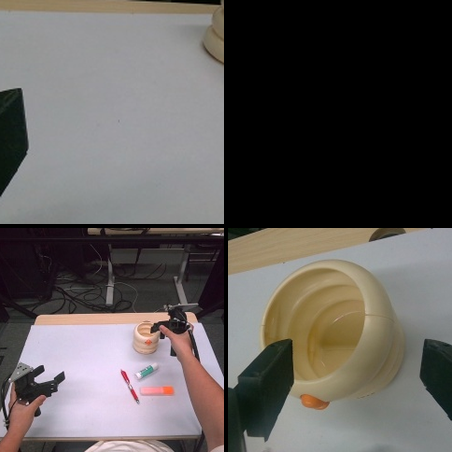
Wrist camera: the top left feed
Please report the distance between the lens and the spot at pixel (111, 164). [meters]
Its depth is about 0.238 m.
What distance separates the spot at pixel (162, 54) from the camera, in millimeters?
Roughly 385 mm from the viewpoint.
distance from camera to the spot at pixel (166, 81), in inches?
13.5 in or so.
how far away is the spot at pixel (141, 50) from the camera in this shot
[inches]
The spot at pixel (141, 50) sits about 15.0 in away.
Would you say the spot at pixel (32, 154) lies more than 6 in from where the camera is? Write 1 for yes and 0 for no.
1
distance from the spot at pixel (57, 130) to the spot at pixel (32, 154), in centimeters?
It's about 3.3 cm.
